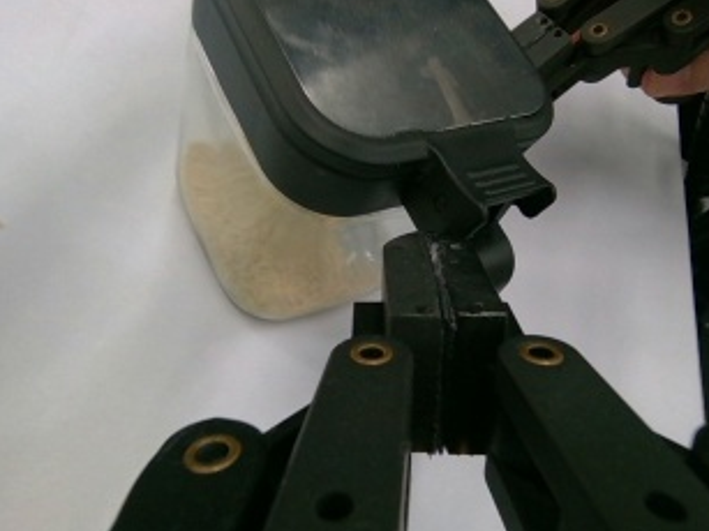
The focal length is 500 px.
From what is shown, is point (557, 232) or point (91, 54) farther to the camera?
point (557, 232)

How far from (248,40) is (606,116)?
0.263m

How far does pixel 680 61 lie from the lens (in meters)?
0.153

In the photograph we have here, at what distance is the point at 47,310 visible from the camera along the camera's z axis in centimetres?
14.4

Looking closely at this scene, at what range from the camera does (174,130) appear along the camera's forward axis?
0.187 meters

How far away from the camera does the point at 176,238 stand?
6.59 inches

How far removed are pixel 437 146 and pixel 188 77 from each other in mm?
142

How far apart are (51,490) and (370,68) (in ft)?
0.418

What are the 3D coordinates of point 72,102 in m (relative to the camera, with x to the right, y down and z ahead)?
(-0.098, -0.057, 0.177)

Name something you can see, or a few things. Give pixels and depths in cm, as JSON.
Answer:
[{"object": "latch", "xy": [479, 181], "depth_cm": 9.5}]

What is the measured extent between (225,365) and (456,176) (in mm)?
96

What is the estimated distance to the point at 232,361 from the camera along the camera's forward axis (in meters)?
0.155

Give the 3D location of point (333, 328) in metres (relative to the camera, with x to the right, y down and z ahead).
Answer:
(-0.007, 0.022, 0.171)

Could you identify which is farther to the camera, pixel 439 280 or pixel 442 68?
pixel 442 68

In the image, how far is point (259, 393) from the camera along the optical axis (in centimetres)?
15.3

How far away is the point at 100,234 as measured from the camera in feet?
0.522

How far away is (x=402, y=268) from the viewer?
0.090 meters

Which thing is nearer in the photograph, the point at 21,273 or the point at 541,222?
the point at 21,273
